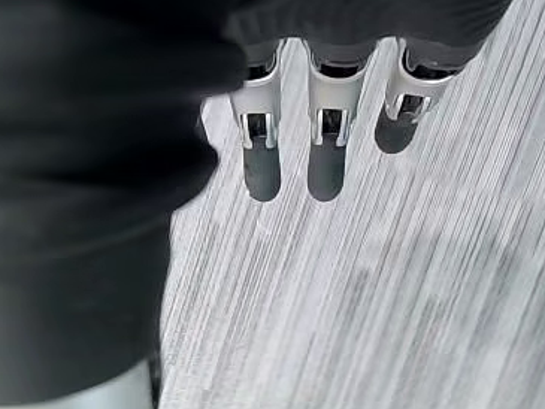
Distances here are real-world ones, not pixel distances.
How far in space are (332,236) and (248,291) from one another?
17.5cm

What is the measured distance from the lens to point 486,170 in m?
0.530

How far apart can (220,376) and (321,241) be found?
292 mm

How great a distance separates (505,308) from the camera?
1.659ft

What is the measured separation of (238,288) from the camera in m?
0.736

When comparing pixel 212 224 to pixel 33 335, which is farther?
pixel 212 224

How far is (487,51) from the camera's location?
0.540 meters

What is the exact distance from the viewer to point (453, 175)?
55.1 centimetres

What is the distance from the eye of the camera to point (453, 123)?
556 mm

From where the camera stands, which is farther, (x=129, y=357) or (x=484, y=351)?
(x=484, y=351)

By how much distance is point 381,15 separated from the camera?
0.082 metres

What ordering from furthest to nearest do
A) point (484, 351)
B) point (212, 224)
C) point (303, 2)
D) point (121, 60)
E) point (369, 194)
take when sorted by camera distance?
point (212, 224) > point (369, 194) > point (484, 351) > point (303, 2) > point (121, 60)

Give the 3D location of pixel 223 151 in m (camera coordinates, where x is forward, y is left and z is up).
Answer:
(0.780, 0.085, 0.092)

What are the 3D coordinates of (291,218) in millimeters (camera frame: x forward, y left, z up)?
(686, -30, -22)

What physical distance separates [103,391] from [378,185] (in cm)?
57.5

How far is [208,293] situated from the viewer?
773 mm

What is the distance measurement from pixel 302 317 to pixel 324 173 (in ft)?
1.687

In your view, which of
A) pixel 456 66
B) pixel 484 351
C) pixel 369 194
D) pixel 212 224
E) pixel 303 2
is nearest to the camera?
pixel 303 2

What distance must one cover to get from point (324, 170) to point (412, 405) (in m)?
0.488

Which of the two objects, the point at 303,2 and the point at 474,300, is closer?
the point at 303,2

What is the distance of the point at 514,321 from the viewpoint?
49.9 centimetres

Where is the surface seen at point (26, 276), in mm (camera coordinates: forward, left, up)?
(51, 27, -8)

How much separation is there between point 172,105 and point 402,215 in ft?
1.837
